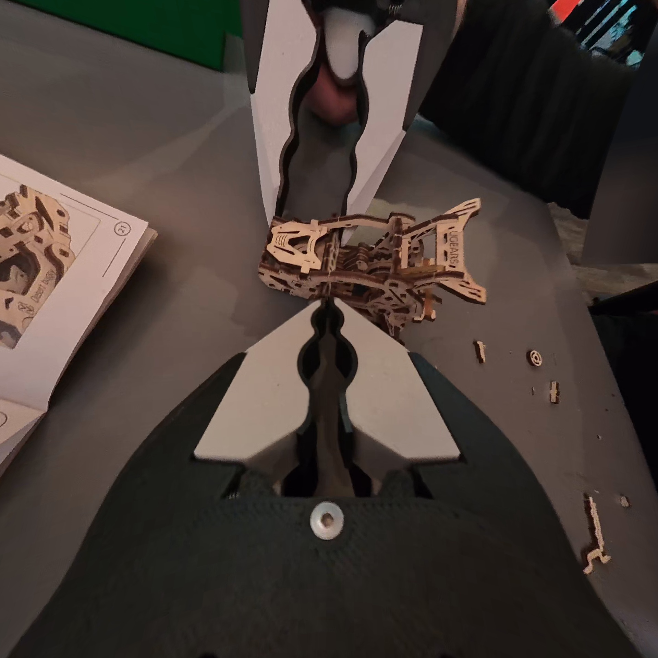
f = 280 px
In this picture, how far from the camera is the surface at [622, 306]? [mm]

447 millimetres

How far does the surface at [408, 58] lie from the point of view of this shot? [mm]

130 millimetres

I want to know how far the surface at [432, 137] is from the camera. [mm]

278 millimetres

